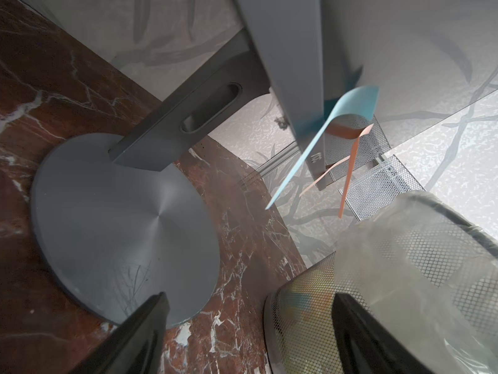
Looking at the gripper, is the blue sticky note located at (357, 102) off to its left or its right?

Right

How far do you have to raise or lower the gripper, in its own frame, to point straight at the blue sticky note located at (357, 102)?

Up 76 mm

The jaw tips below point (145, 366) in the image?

No

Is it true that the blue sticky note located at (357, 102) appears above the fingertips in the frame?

Yes

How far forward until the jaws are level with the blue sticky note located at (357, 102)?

Approximately 43 mm

